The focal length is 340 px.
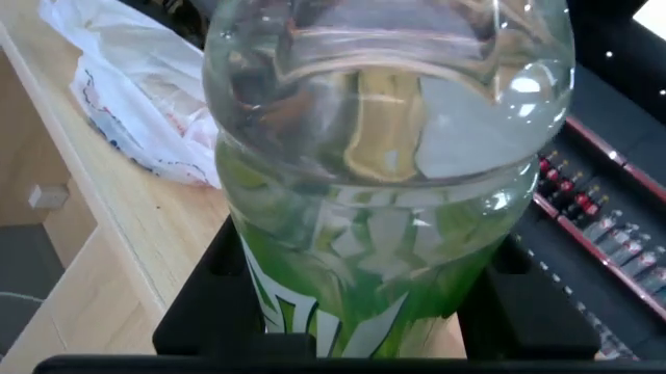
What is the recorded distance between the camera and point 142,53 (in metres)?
0.551

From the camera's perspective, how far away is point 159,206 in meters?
0.403

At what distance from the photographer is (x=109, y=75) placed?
0.429m

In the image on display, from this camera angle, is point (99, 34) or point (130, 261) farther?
point (99, 34)

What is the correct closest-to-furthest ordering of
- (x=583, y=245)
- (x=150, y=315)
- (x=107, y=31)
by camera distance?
(x=150, y=315) → (x=107, y=31) → (x=583, y=245)

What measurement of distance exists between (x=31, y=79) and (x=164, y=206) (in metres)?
0.242

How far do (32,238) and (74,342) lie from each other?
1169 millimetres

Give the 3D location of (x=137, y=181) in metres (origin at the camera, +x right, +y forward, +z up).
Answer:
(-0.234, 0.408, 0.009)

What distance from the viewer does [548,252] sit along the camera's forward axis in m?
1.939

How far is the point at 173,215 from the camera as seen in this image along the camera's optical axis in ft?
1.339

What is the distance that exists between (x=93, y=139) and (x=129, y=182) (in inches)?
2.91

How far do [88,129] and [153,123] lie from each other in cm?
7.9

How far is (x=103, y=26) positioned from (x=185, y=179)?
26.8 centimetres

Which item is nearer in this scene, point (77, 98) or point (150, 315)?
point (150, 315)

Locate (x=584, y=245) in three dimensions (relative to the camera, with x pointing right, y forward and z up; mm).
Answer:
(1410, 1879, -320)

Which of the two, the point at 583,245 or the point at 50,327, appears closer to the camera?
the point at 50,327

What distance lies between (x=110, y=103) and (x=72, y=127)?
0.051 metres

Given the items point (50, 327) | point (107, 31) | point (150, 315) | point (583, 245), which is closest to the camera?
point (150, 315)

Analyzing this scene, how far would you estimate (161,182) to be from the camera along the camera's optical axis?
434 millimetres

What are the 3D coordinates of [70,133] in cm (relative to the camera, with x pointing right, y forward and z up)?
(-30.9, 39.7, 6.5)

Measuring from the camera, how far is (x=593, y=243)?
1882 mm

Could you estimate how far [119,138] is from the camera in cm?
41.7

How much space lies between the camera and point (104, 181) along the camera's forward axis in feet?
1.240
